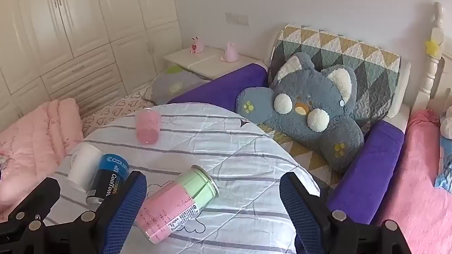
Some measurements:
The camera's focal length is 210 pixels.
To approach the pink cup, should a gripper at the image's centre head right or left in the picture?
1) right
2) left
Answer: 2) left
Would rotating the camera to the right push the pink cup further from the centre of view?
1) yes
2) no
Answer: 1) yes
